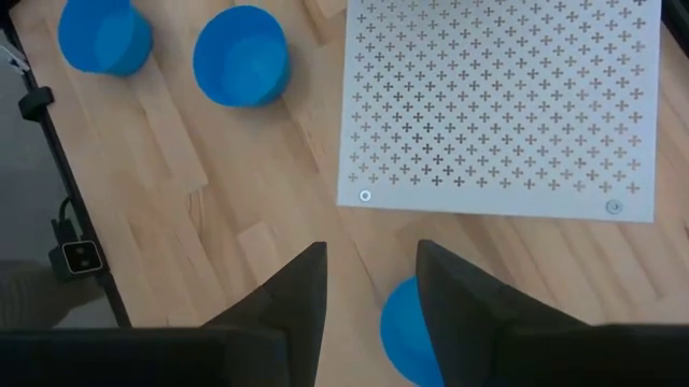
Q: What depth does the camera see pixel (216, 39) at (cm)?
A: 42.6 cm
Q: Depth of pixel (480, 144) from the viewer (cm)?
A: 25.5 cm
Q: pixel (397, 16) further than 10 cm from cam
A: Yep
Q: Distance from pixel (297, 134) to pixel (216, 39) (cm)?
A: 15.5 cm
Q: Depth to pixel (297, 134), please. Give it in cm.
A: 43.1 cm
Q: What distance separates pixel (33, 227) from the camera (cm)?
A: 47.8 cm
